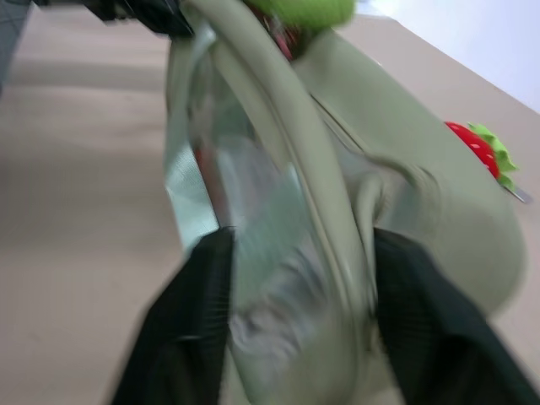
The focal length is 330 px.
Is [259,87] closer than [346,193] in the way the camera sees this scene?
No

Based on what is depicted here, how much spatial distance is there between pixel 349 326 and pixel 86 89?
1.312 feet

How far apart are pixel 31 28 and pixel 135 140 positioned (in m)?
0.30

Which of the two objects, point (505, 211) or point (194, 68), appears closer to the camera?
point (505, 211)

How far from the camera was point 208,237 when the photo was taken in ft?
0.28

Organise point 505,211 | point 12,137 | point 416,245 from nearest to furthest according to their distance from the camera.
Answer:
1. point 416,245
2. point 505,211
3. point 12,137

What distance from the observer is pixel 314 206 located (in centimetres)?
8.7

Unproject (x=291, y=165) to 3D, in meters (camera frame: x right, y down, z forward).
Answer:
(0.008, -0.011, 0.101)

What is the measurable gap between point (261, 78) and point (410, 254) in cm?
8.5

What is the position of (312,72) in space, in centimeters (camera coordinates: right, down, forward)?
(2.3, -6.4, 16.3)

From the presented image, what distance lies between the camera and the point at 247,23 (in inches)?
5.31

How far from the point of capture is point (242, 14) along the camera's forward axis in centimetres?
13.7

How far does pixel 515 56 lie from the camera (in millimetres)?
574

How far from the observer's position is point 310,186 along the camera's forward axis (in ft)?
0.30

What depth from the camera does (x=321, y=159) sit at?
95 millimetres

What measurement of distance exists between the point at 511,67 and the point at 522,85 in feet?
0.13

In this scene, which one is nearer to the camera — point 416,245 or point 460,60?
point 416,245

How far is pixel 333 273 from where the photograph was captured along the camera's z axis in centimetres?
7.9

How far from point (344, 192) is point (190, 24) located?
0.17 metres

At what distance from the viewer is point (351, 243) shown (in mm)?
81

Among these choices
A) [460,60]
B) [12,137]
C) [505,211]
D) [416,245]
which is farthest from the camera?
[460,60]

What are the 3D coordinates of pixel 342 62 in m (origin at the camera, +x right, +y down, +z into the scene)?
(0.037, -0.068, 0.160)

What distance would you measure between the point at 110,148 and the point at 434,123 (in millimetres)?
278
